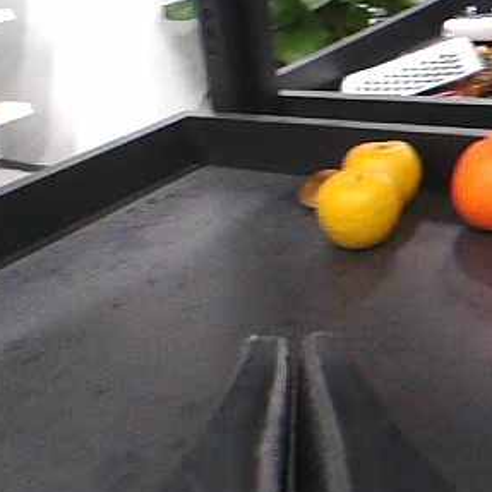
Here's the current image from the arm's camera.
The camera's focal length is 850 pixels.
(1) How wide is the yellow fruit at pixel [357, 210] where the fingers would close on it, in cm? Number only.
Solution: 8.4
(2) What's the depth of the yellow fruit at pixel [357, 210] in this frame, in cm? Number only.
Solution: 81.7
